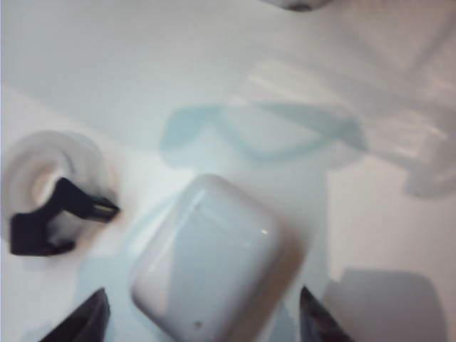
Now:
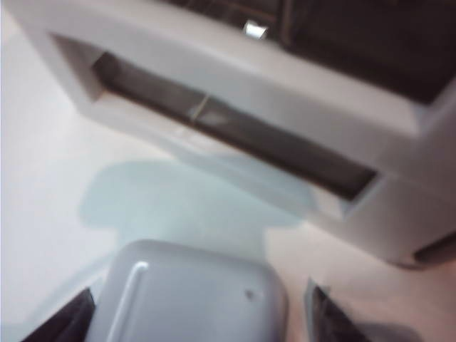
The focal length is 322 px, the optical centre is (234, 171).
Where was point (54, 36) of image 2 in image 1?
out of view
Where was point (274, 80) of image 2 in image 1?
out of view
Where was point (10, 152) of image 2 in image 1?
out of view
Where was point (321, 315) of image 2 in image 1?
on the gripper
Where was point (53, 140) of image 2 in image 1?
out of view
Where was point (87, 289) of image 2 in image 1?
on the gripper
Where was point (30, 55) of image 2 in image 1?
out of view
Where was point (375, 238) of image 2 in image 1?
out of view
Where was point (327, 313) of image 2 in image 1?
on the gripper
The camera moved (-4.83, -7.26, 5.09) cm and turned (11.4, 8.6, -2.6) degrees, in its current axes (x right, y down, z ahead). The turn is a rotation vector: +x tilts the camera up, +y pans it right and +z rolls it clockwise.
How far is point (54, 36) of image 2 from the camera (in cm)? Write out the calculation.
Match in image 1: out of view, so can't triangulate
Estimated depth ≈ 9.9 cm
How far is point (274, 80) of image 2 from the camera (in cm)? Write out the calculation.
Match in image 1: out of view, so can't triangulate
Estimated depth ≈ 7.0 cm
